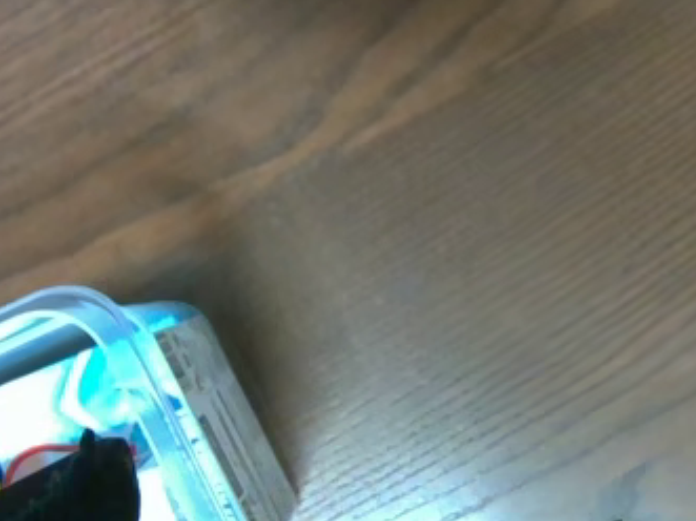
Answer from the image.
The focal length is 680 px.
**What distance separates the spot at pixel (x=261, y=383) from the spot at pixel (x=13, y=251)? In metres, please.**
0.12 metres

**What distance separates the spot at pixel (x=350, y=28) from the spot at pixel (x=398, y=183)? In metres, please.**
0.07 metres

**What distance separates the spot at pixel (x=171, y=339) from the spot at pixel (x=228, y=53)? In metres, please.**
0.13 metres

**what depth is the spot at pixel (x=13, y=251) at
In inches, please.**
12 inches or so.

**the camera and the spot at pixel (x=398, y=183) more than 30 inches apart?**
Nope

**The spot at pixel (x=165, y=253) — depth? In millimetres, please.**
308 millimetres.

